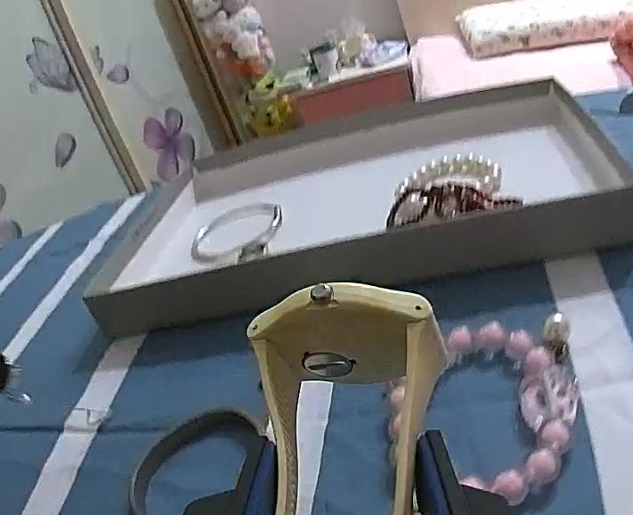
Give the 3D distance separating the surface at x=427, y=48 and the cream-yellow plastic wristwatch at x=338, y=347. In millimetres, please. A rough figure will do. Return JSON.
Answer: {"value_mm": 2037}
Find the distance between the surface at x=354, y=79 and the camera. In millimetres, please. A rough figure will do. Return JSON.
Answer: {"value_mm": 1967}
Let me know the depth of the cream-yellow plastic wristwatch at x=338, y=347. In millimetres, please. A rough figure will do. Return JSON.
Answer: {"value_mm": 132}
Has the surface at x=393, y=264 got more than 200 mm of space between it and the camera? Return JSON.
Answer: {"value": true}
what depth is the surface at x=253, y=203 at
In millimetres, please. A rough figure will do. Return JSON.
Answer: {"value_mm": 445}
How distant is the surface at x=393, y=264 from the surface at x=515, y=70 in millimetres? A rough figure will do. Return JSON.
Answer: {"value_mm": 1470}
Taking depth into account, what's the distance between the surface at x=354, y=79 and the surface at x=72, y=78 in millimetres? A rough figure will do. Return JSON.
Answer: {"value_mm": 999}
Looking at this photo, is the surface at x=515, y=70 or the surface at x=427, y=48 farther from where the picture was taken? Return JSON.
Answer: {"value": "surface at x=427, y=48"}
